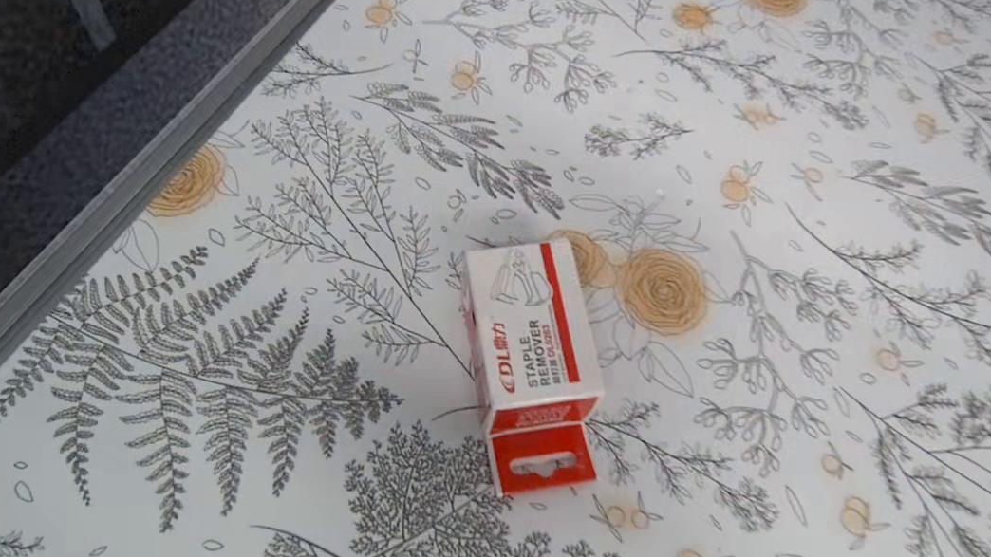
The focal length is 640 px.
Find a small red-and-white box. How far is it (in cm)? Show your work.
Pixel: (522, 298)
Endpoints: (475, 375), (596, 355)
Size in pixels = √((596 − 475)² + (375 − 355)²) = 123 px
True size ≈ 4.3 cm
Depth = focal length × true size ÷ size in pixels = 640 × 4.3 ÷ 123 = 22.4 cm
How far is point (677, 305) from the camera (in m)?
0.27
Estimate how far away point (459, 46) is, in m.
0.32
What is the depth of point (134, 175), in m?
0.31
